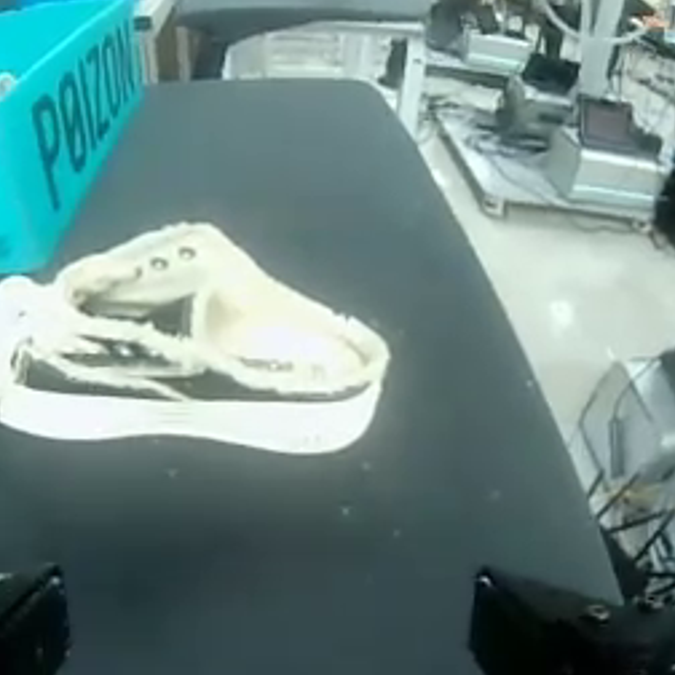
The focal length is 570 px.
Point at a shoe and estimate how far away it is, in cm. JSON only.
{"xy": [196, 370], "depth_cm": 27.1}
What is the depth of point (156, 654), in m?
0.254
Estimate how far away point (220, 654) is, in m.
0.255
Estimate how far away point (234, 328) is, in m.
0.333
